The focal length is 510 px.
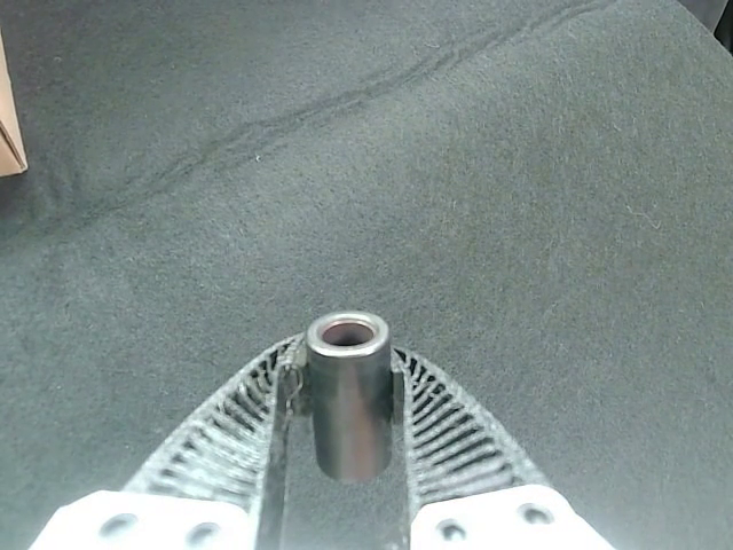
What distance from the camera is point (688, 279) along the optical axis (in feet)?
0.86

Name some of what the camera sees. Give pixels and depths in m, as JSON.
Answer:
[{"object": "grey sleeve", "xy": [349, 423], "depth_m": 0.119}]

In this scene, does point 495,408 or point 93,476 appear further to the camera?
point 495,408

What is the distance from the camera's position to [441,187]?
25.9 centimetres

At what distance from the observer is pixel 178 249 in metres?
0.22

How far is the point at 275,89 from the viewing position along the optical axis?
0.876 ft

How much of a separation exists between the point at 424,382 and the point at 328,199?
14.6 centimetres

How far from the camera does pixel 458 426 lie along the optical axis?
9.8 cm

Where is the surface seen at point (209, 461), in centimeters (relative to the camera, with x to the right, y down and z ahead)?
(-2.8, 3.1, 8.7)

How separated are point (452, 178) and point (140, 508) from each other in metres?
0.22

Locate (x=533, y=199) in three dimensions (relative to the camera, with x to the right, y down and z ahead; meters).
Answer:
(0.080, -0.039, 0.266)

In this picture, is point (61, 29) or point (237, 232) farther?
point (61, 29)

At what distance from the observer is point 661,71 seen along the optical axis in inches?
13.11

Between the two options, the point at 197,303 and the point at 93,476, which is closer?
the point at 93,476

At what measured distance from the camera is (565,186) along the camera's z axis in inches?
10.78

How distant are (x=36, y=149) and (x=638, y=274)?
28.5cm

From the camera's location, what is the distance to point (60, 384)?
0.19 metres

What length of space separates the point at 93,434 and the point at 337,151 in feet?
0.53
